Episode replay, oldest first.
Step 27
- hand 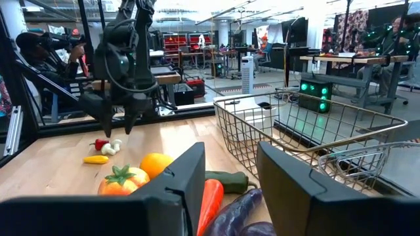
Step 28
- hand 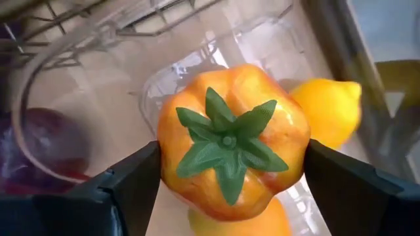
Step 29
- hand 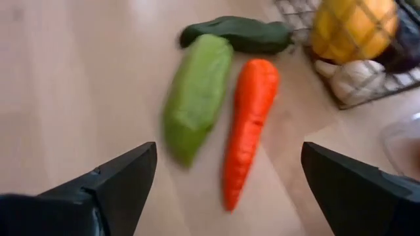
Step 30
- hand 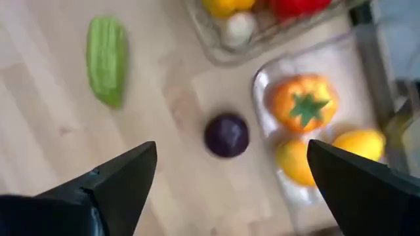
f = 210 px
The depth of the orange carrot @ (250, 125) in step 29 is 0.19 m.
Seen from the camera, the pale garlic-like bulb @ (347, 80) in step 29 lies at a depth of 0.23 m.
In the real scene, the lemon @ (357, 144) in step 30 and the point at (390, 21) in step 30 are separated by 0.17 m, point to point.
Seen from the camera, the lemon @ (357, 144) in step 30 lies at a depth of 0.28 m.
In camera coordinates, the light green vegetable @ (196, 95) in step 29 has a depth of 0.18 m.
